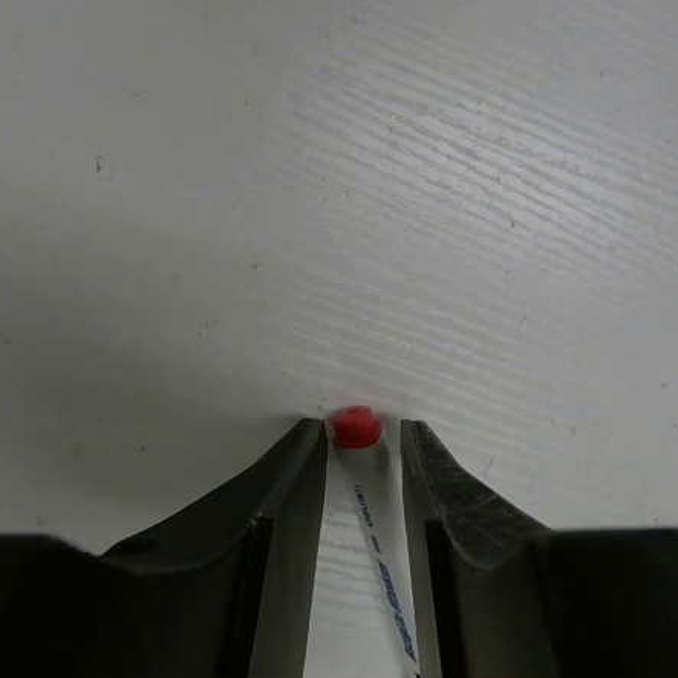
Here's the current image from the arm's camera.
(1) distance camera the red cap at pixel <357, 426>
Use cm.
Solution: 15.2 centimeters.
